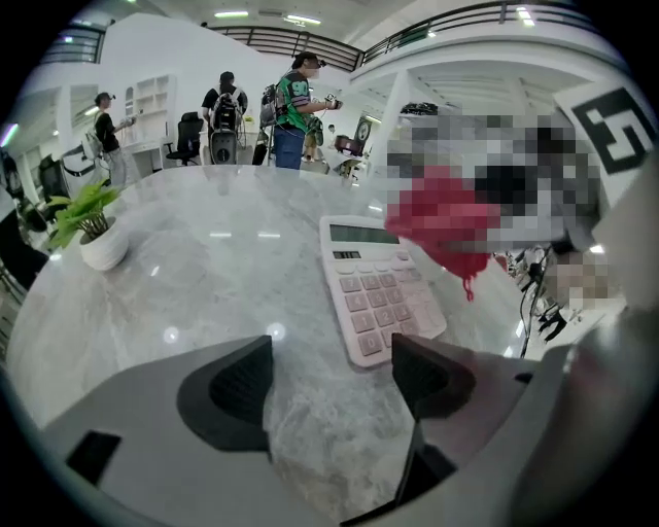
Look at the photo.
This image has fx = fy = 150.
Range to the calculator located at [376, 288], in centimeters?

about 14.0 centimeters

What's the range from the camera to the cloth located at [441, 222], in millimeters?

about 89 millimeters

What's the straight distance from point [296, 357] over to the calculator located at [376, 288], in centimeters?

about 9.0 centimeters

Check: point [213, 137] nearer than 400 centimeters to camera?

yes

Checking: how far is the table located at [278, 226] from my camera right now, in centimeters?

about 21.0 centimeters

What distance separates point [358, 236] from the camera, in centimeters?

about 17.4 centimeters

